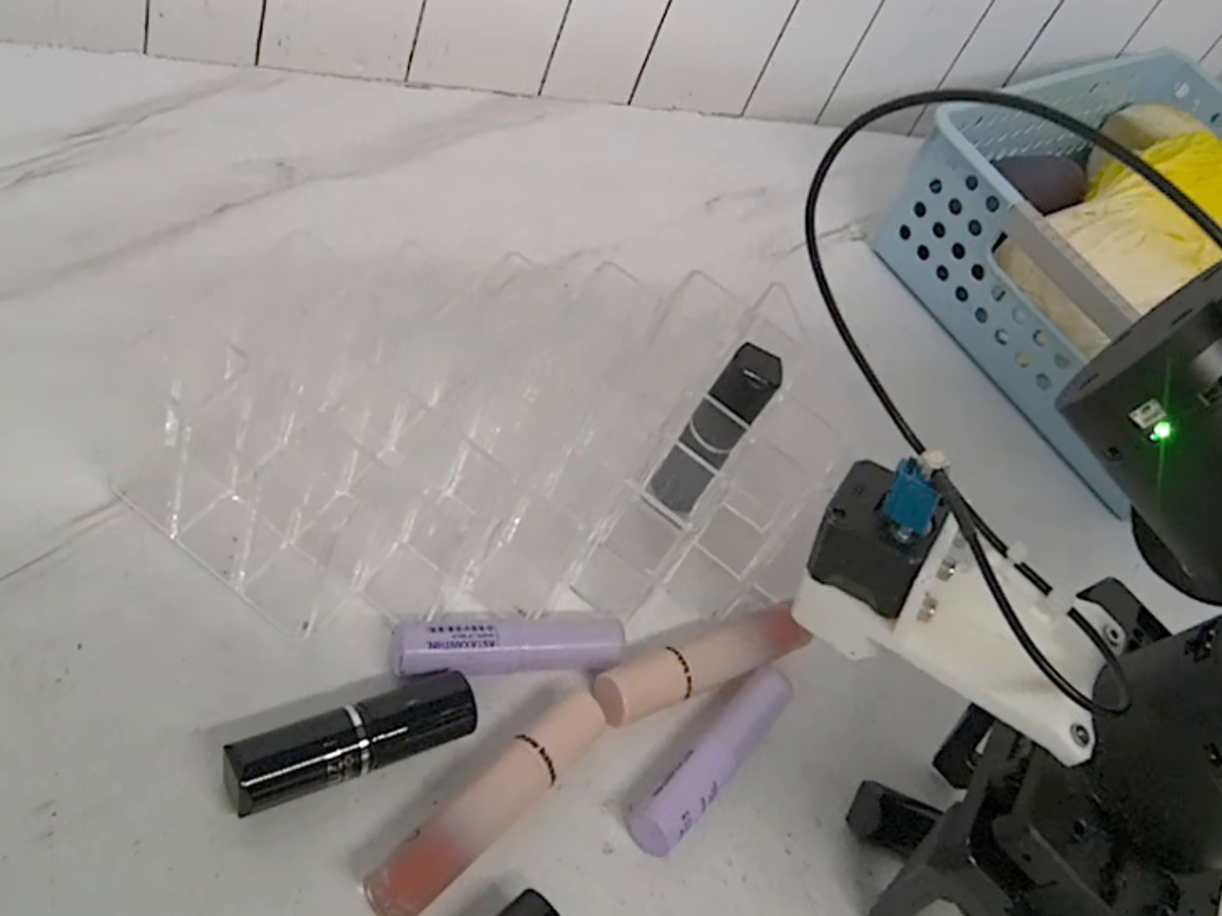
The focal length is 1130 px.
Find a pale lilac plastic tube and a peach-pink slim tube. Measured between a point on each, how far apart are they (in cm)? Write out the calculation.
Pale lilac plastic tube: at (674, 806), depth ≈ 36.3 cm
Peach-pink slim tube: at (552, 742), depth ≈ 36.0 cm
Difference in the image plane ≈ 4.4 cm
Depth difference = 36.3 - 36.0 = 0.3 cm
Distance = sqrt(difference in the image plane^2 + depth difference^2) = sqrt(4.4^2 + 0.3^2) = 4.4 cm
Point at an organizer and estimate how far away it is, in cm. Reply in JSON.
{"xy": [953, 214], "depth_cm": 56.0}
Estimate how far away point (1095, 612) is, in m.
0.307
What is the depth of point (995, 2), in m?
0.676
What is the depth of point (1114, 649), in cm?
29.7
